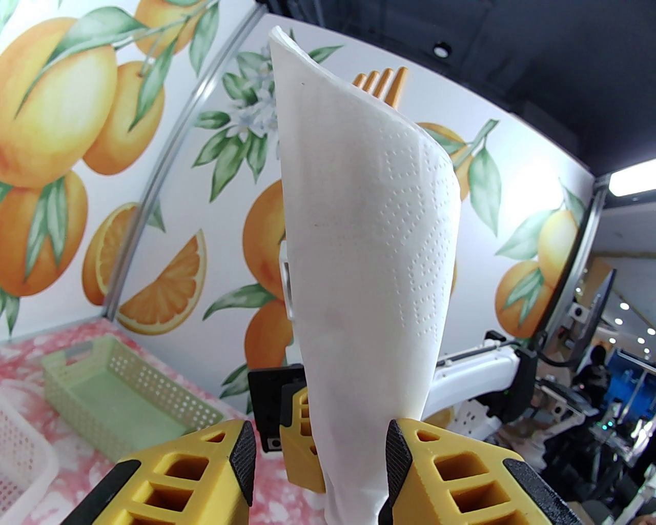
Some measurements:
Next: depth of pixel (387, 18) minus depth of pixel (538, 486).
A. 799.0 centimeters
B. 567.8 centimeters
C. 403.5 centimeters
D. 286.8 centimeters
D. 286.8 centimeters

checking depth order, pixel (314, 228) or pixel (565, 61) nearer the camera?
A. pixel (314, 228)
B. pixel (565, 61)
A. pixel (314, 228)

What distance separates pixel (115, 420) from the camera?
A. 11.4 centimeters
B. 29.7 centimeters
C. 47.8 centimeters
D. 18.4 centimeters
C. 47.8 centimeters

What's the distance to pixel (252, 461) from the camera position?
A. 38.1 centimeters
B. 23.2 centimeters
C. 14.1 centimeters
D. 8.6 centimeters
D. 8.6 centimeters

camera to pixel (98, 345) distance pls
A. 12.2 centimeters
B. 25.8 centimeters
C. 54.3 centimeters
D. 5.8 centimeters
C. 54.3 centimeters

How far is pixel (565, 61) away from pixel (98, 345)?
A. 545.7 centimeters
B. 359.0 centimeters
B. 359.0 centimeters

